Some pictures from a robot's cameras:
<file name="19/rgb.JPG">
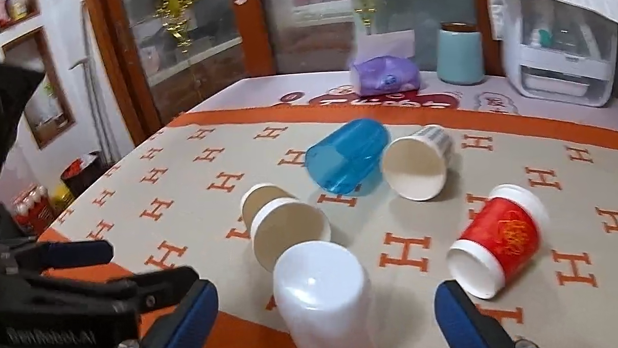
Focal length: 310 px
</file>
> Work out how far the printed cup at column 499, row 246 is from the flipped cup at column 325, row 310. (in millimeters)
About 138 millimeters.
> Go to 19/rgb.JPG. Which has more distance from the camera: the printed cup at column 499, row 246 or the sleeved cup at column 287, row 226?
The sleeved cup.
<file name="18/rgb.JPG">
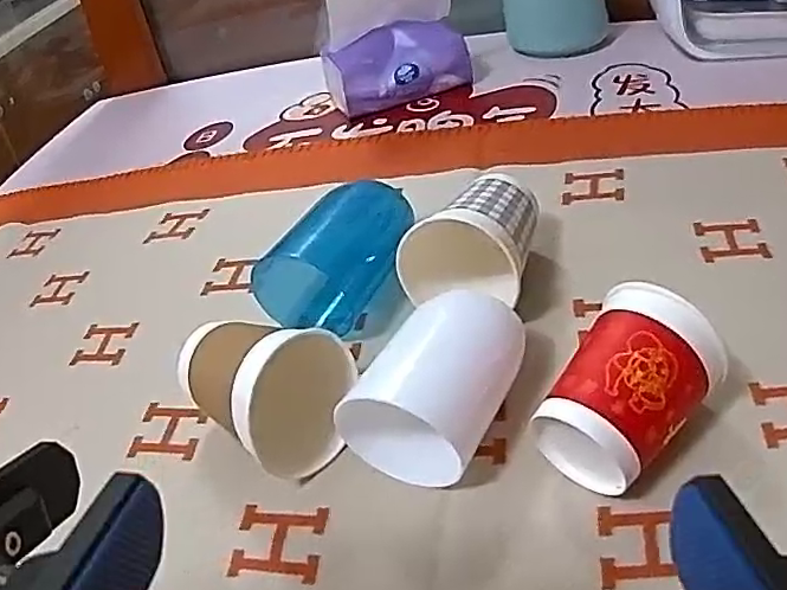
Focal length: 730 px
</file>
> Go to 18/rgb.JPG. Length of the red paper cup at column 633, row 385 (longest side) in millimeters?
About 96 millimeters.
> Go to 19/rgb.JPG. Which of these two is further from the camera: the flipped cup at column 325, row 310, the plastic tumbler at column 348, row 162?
The plastic tumbler.
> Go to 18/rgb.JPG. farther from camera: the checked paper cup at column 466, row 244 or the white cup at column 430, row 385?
The checked paper cup.
